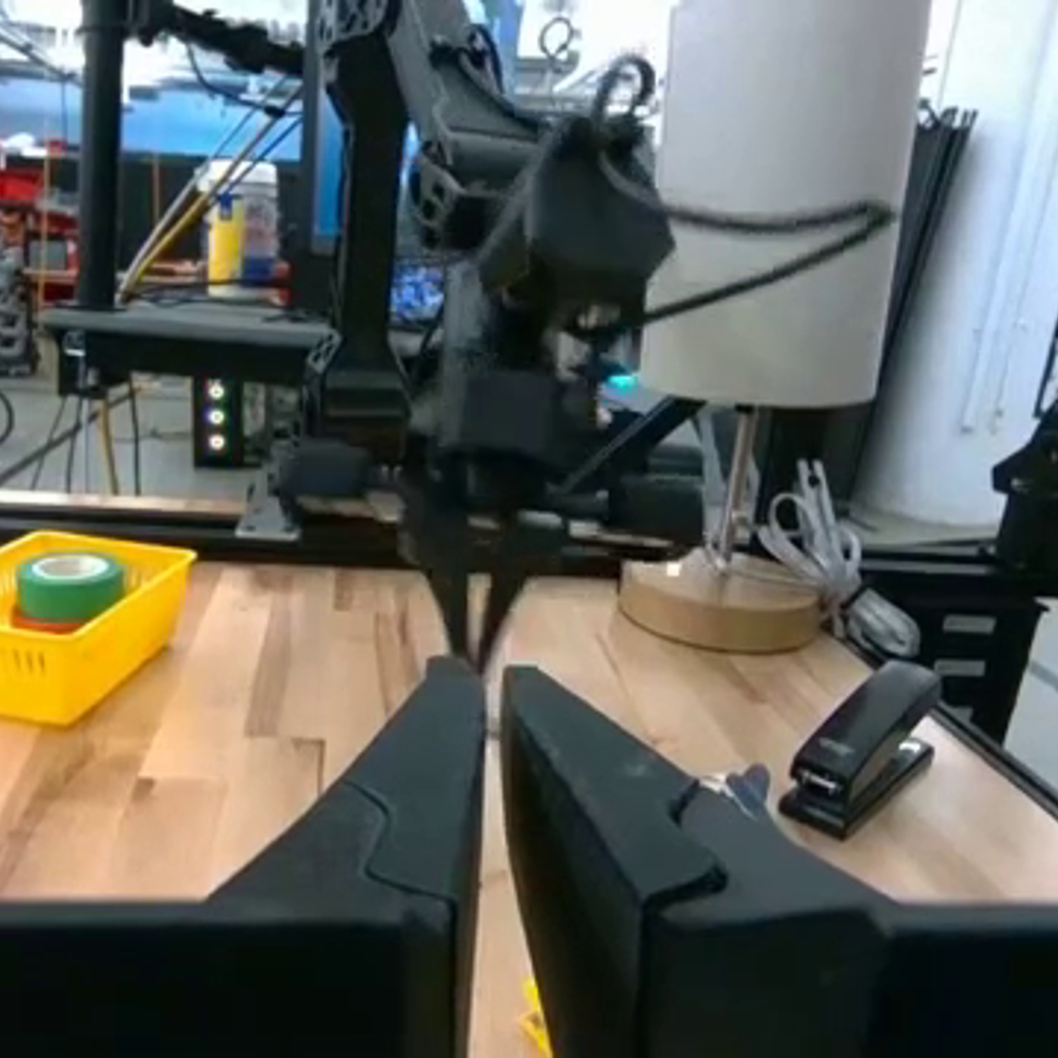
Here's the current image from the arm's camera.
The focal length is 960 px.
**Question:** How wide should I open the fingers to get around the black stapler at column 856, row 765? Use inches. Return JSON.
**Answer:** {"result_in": 1.8}

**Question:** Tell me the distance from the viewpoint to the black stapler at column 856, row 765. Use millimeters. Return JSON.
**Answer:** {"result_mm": 424}

